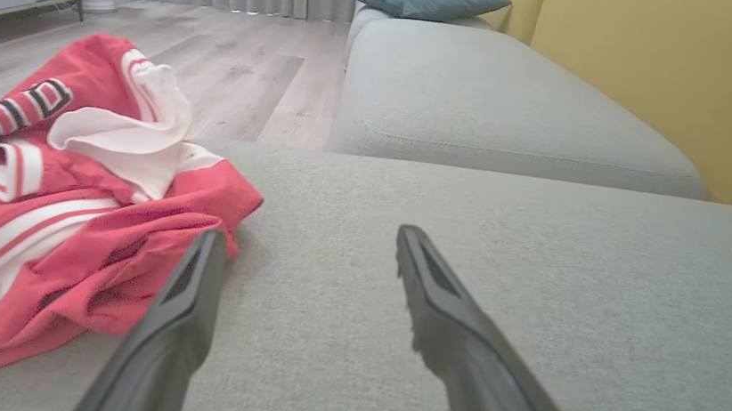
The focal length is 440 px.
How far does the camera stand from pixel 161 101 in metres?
0.266

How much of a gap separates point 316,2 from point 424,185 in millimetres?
3554

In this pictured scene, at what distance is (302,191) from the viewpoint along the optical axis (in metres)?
0.393

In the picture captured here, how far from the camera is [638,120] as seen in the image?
0.870 m

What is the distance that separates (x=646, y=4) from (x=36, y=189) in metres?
1.178

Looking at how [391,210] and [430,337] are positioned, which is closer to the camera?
[430,337]

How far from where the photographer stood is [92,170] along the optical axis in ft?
0.785

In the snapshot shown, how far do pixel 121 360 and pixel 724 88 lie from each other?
0.949 metres

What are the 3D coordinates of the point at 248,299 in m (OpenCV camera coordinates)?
(-0.073, 0.059, 0.266)

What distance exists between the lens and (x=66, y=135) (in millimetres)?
242

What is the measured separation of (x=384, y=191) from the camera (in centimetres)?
41.3

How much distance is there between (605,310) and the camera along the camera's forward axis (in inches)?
12.04

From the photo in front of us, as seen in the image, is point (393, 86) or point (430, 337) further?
point (393, 86)

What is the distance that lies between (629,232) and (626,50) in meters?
0.812

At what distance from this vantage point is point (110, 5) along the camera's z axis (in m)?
2.804

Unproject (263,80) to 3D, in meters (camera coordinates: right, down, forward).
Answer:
(-0.468, -0.572, 1.936)

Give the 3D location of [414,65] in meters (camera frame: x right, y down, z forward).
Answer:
(0.098, -0.290, 0.913)

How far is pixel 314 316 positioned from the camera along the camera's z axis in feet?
0.861

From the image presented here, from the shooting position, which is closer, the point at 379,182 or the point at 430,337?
the point at 430,337

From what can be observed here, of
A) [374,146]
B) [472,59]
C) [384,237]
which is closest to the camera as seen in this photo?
[384,237]

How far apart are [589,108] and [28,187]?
0.850m

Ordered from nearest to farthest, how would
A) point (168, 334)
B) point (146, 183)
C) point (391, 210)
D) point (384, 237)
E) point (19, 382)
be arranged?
point (168, 334), point (19, 382), point (146, 183), point (384, 237), point (391, 210)
